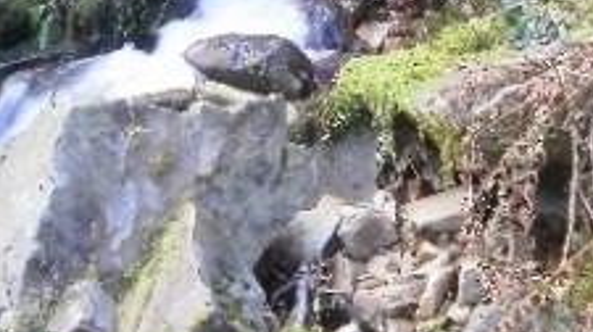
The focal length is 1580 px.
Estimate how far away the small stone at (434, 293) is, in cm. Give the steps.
Endpoints: (448, 261), (428, 318)
Physical size ≈ 15.1 cm
Size in the image = sqrt((448 - 428)^2 + (318 - 261)^2) = 60 px
Depth = focal length * physical size / size in the image = 1580 * 15.1 / 60 = 397.6 cm
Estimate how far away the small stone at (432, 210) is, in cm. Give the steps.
Endpoints: (403, 223), (471, 204)
Physical size ≈ 19.0 cm
Size in the image = sqrt((471 - 403)^2 + (223 - 204)^2) = 71 px
Depth = focal length * physical size / size in the image = 1580 * 19.0 / 71 = 422.8 cm
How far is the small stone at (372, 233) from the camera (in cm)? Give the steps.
Endpoints: (338, 233), (398, 233)
Physical size ≈ 16.5 cm
Size in the image = 398 - 338 = 60 px
Depth = focal length * physical size / size in the image = 1580 * 16.5 / 60 = 434.5 cm
